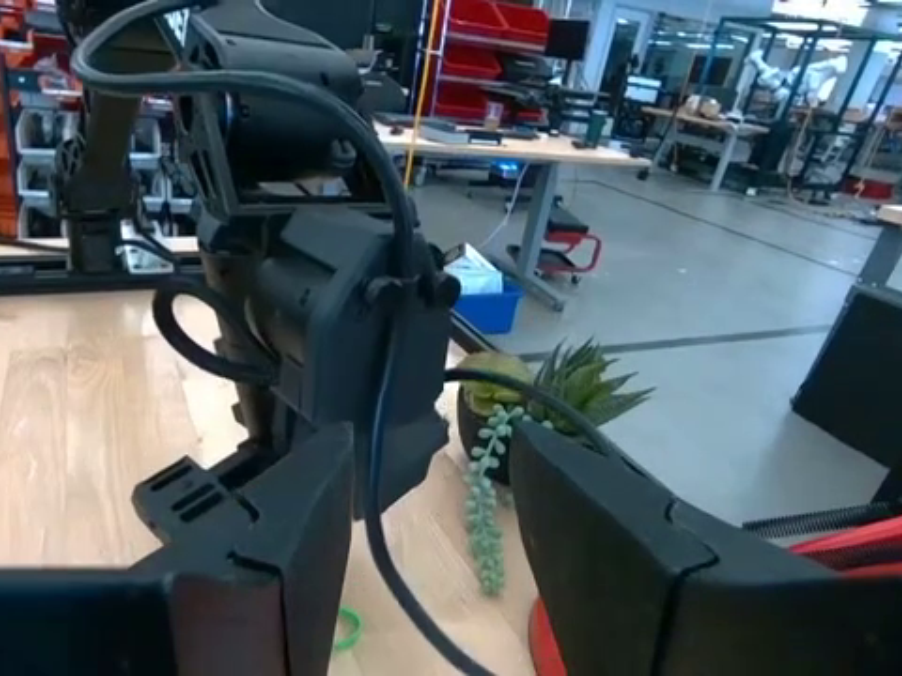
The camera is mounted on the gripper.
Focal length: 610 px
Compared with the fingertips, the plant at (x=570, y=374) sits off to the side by 12.9 centimeters to the right.
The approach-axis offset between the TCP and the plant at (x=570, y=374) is 29.8 centimeters.
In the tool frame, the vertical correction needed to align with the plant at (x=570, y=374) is 11.7 centimeters down.
